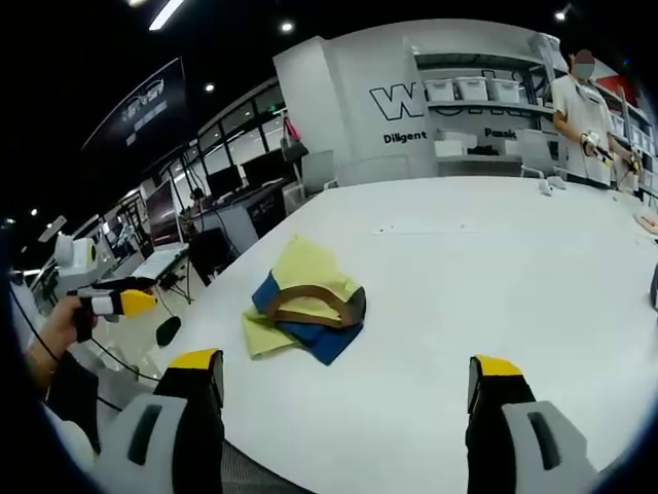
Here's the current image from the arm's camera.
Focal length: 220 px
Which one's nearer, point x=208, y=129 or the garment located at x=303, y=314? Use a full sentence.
Measured from the camera, the closer of point x=208, y=129 and the garment located at x=303, y=314 is the garment located at x=303, y=314.

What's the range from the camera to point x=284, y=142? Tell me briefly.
The range from the camera to point x=284, y=142 is 8 feet.

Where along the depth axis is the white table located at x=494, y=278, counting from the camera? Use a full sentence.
In this image, the depth of the white table located at x=494, y=278 is roughly 1 foot.

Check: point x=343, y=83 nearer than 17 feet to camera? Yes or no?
Yes.

